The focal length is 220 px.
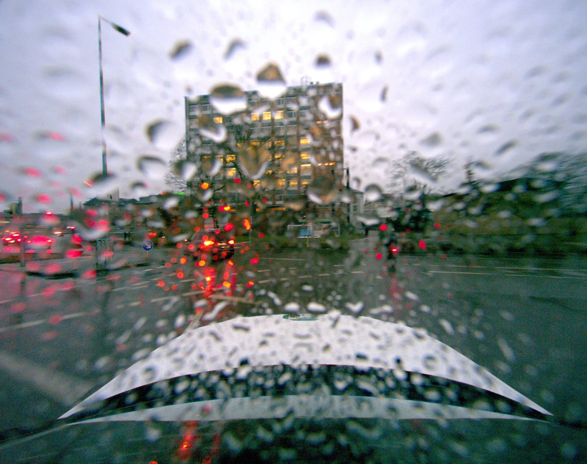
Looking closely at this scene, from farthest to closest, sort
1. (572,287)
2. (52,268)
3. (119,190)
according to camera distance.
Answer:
(119,190) → (52,268) → (572,287)

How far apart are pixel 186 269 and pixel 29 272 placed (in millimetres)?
5378

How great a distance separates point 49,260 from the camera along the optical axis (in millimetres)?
8601

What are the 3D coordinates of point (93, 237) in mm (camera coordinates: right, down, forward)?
(-8794, 291, 9472)

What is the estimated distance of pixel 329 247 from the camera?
18765 millimetres

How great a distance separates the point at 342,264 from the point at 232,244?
6.17 m

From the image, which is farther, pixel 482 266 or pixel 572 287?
pixel 482 266

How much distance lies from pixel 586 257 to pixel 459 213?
6960 millimetres

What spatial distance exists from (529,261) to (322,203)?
4451 centimetres

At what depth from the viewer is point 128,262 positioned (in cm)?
1121

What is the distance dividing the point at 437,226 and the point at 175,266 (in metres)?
40.2

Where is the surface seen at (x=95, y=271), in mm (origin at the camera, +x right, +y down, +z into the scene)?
(-8631, 1723, 9384)

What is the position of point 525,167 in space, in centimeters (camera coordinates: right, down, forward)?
(2126, -583, 2046)

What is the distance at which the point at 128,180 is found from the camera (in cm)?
1126

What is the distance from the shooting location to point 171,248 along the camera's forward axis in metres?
12.4

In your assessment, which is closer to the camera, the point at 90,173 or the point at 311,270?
the point at 311,270

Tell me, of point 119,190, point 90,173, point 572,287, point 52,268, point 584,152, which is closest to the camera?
point 572,287

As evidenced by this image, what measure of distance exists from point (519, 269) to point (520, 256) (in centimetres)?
842

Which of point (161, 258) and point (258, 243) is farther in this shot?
point (258, 243)

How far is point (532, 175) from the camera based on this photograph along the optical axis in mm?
18895

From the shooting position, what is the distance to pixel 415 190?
149ft

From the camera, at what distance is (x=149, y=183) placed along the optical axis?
11782 mm

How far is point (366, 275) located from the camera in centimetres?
767
